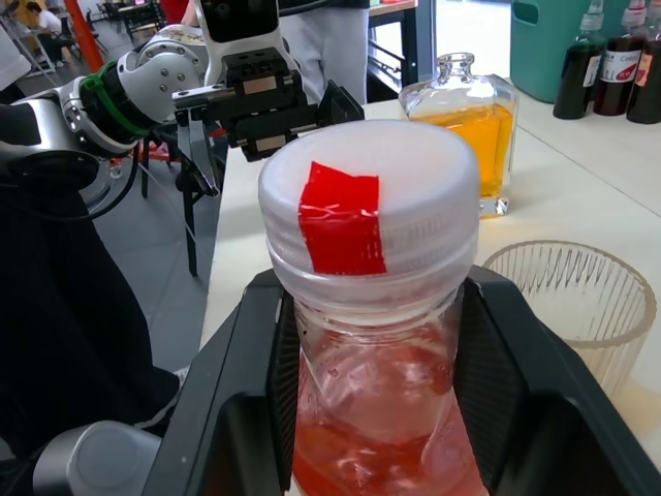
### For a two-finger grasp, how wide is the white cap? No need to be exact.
approx. 34 mm

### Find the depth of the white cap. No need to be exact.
approx. 56 mm

